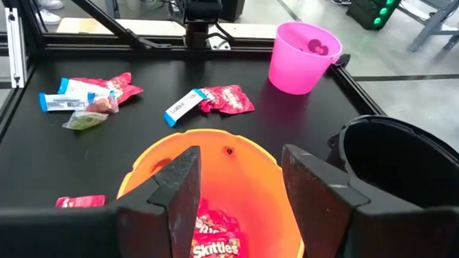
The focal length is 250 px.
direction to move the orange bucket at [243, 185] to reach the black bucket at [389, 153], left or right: right
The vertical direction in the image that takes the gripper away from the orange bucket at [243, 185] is up.
